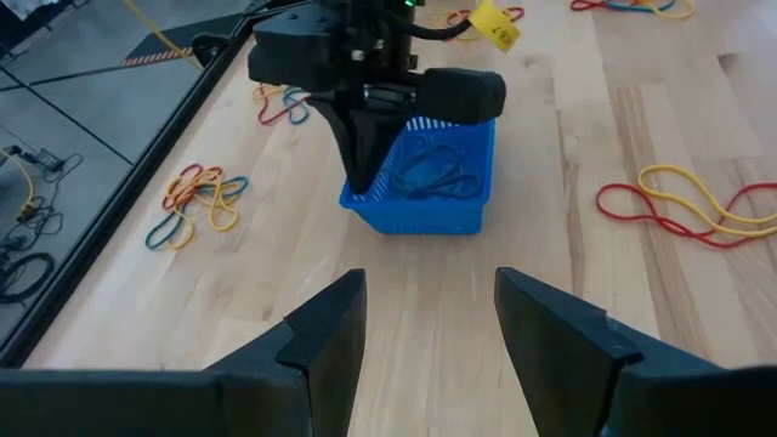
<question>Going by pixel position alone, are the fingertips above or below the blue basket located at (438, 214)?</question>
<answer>below</answer>
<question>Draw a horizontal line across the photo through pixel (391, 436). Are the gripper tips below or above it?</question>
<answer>above</answer>
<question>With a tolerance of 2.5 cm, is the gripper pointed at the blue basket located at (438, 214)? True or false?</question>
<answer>false</answer>
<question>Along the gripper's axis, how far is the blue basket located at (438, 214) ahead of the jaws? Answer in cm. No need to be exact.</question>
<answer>18</answer>
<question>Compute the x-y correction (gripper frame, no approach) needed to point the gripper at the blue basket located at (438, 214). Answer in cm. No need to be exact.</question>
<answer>right: 2, then down: 4</answer>
